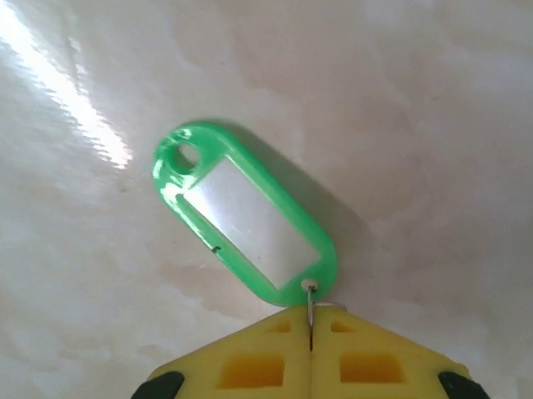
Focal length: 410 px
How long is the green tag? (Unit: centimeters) 5.4 cm
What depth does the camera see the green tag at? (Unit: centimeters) 9.3 cm
